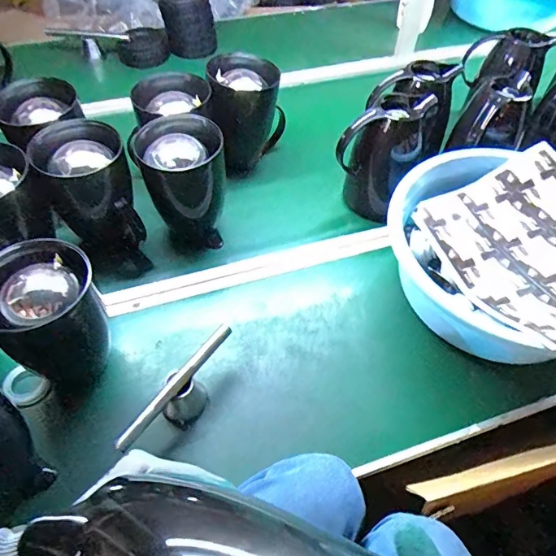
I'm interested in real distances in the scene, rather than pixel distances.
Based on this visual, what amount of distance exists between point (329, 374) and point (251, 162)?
47.7 cm

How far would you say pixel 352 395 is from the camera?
0.64 meters

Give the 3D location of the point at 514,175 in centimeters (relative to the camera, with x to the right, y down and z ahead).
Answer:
(38.7, -16.8, 75.4)

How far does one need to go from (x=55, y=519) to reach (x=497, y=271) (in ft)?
2.08

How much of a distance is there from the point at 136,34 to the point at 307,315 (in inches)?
34.70

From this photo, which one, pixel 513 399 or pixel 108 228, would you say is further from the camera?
pixel 108 228

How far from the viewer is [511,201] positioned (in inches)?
29.24

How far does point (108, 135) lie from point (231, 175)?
0.26m

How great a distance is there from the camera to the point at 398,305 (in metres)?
0.72

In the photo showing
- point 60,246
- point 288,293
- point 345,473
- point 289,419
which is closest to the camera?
point 345,473

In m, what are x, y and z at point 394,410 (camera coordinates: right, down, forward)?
(0.160, 0.181, 0.632)

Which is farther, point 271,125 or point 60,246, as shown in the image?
point 271,125

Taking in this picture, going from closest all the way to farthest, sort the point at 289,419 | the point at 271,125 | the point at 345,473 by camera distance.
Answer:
the point at 345,473 → the point at 289,419 → the point at 271,125

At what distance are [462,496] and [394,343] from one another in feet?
0.72

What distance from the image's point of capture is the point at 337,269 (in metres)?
0.78

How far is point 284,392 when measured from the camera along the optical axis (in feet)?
2.08

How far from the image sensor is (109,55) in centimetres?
112.2

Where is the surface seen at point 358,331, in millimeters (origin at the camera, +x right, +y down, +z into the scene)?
(123, 81, 702)

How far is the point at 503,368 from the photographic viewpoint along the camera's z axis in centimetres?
68.8

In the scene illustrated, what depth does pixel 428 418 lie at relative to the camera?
2.063 ft

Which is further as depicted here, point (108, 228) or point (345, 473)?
point (108, 228)

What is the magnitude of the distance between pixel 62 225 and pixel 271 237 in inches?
13.50

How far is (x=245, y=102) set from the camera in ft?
2.73
